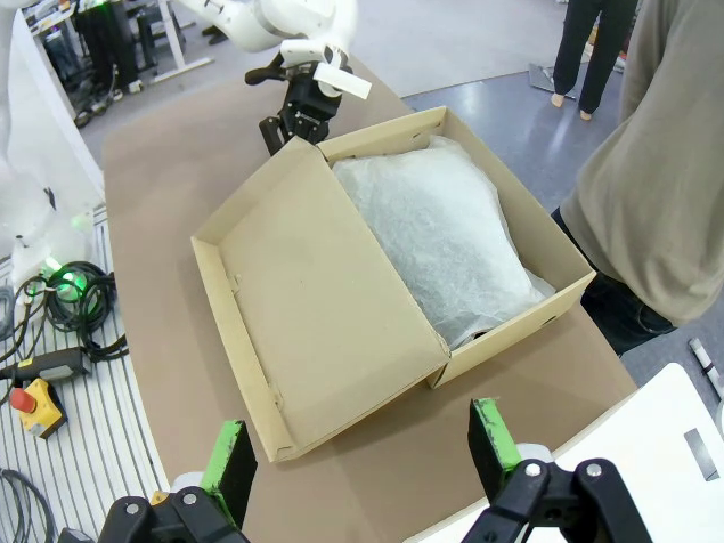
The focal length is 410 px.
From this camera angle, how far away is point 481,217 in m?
0.497

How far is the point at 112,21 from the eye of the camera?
81.91 inches

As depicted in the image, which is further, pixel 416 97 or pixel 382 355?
pixel 416 97

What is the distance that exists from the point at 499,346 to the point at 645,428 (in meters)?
0.194

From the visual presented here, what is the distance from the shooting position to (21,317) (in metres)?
0.647

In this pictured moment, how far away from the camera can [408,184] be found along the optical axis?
53.0 cm

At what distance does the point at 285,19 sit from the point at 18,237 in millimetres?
606

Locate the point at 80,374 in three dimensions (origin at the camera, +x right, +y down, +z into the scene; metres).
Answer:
(-0.515, 0.186, 0.616)

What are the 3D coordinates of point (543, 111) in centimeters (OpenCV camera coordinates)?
(112.5, -100.1, 227.1)

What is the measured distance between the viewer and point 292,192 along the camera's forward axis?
1.712 feet

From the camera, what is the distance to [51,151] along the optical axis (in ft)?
4.700

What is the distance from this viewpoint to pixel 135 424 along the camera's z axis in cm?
57.5

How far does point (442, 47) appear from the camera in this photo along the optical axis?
2.684 m

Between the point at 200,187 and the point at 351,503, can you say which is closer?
the point at 351,503

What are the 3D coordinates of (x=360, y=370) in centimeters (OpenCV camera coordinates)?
(-0.1, 10.2, 41.8)

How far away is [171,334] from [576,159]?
2.214 m

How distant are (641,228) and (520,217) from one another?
0.702 ft

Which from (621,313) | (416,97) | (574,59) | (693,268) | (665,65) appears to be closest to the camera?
(665,65)

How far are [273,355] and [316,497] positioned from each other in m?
0.180

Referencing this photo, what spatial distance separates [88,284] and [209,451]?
46.2 cm

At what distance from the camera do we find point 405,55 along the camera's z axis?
2.598 metres

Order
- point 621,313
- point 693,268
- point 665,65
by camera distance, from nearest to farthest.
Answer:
point 665,65, point 693,268, point 621,313

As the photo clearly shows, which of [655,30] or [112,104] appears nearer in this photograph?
[655,30]
